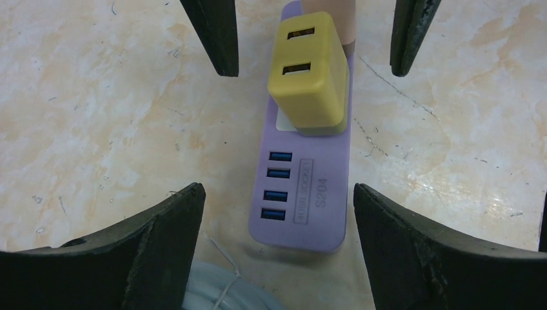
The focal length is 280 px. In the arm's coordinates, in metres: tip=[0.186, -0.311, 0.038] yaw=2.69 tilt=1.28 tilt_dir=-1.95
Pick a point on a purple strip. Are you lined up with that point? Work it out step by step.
Purple strip: at (316, 214)
Where the gripper would land if it went straight down: (278, 191)
Offset right in the picture: about 0.020 m
Offset up in the picture: about -0.014 m
Picture right, in the arm's axes = (cos(yaw), sin(yaw)) = (cos(2.69), sin(2.69)) = (-0.900, 0.436)
Picture up, in the arm's axes = (-sin(yaw), cos(yaw)) = (-0.436, -0.900)
Move = offset right * picture right + offset up * picture up = 0.020 * (-0.900, 0.436) + (-0.014) * (-0.436, -0.900) = (-0.012, 0.021) m
New position = tip + move = (0.186, -0.311) + (-0.012, 0.021) = (0.174, -0.290) m
Length of the move = sqrt((-0.012)^2 + 0.021^2) = 0.024 m
Lined up (within 0.02 m)? 0.024 >= 0.02, so no
